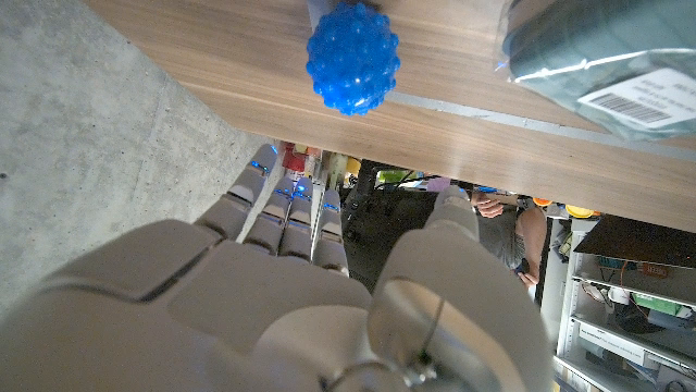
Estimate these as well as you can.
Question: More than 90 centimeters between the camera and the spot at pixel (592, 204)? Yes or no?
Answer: no

